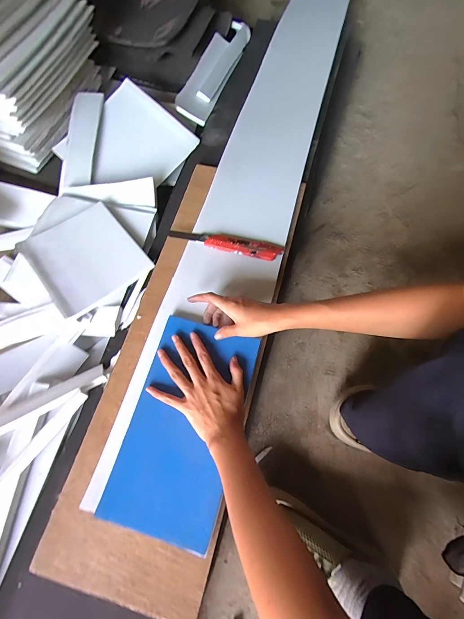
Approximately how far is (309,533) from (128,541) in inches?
9.65

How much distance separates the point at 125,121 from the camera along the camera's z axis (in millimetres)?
683

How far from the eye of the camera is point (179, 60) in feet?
2.37

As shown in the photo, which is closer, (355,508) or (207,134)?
(355,508)

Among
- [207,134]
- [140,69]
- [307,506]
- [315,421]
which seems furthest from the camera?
[140,69]

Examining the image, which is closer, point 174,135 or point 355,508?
point 355,508

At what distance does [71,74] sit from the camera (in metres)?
0.67

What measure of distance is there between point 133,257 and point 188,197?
6.47 inches

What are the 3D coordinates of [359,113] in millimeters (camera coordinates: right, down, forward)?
(321, -493, 762)

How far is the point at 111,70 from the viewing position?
751mm

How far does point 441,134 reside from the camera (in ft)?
2.54

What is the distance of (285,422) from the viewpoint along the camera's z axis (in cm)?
53.1

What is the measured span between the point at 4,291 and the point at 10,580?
461mm

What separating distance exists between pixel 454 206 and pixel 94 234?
2.575 ft

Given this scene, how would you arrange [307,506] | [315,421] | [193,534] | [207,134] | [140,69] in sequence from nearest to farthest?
[193,534] → [307,506] → [315,421] → [207,134] → [140,69]

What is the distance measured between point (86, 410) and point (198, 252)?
0.31m

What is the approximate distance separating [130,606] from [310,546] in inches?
9.39

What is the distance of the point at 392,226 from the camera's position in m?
0.66

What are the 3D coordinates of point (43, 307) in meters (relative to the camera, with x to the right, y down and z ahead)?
(-0.338, -0.004, 0.543)

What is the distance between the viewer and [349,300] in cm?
37.2

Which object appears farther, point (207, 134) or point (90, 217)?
point (207, 134)

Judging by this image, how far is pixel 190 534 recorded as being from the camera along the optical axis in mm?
383

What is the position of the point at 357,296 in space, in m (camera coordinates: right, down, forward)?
(0.154, -0.016, 0.370)
